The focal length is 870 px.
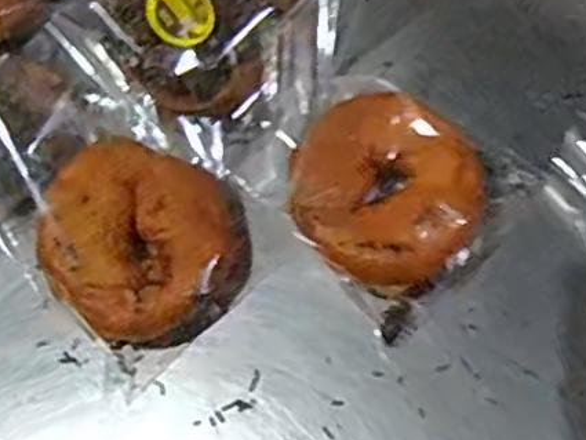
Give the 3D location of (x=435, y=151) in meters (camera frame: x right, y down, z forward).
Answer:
(0.071, -0.034, 0.432)

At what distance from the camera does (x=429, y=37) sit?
1.624 feet

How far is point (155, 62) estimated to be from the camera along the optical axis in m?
0.457

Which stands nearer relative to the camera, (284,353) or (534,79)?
(284,353)

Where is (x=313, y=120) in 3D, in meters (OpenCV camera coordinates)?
(0.011, -0.051, 0.447)

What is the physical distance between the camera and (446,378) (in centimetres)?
41.9

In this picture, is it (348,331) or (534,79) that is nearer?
(348,331)

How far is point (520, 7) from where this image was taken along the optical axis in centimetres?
50.0

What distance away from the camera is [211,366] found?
1.449 ft

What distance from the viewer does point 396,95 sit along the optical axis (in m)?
0.446

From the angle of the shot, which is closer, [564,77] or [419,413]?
[419,413]

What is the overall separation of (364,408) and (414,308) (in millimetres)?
54

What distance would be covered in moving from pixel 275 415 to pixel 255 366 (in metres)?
0.027

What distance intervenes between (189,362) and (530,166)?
0.201 m

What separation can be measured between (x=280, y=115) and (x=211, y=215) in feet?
0.204

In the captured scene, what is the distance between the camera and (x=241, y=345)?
44.4 centimetres

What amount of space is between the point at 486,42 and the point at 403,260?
158 mm

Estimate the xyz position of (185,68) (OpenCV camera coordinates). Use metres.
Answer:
(-0.055, -0.079, 0.454)

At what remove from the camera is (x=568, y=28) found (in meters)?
0.493

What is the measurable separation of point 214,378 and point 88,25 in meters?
0.196

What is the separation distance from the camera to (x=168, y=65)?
455 mm
